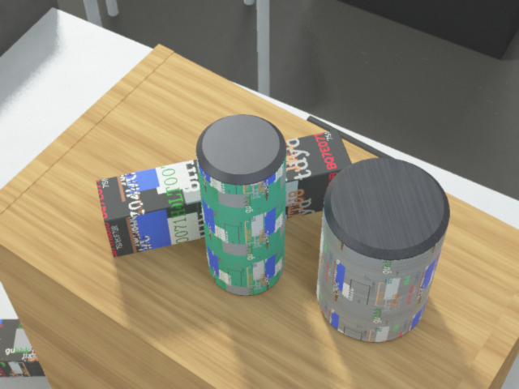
Seen from the camera, the can located at (x=379, y=247) lies at a depth of 49.8 cm.
The can located at (x=379, y=247) lies at a distance from the surface at (x=46, y=44) of about 80.5 cm.
Looking through the camera, the surface at (x=333, y=158) is about 62.0 cm away.
Measured from the camera, the surface at (x=1, y=175) is 105.4 cm away.
